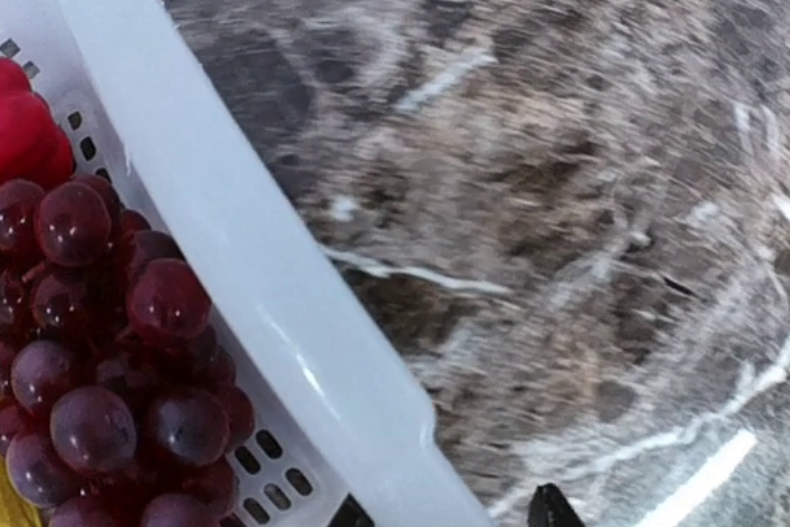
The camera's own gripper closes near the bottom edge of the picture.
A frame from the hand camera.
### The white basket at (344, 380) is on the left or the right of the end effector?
The answer is left.

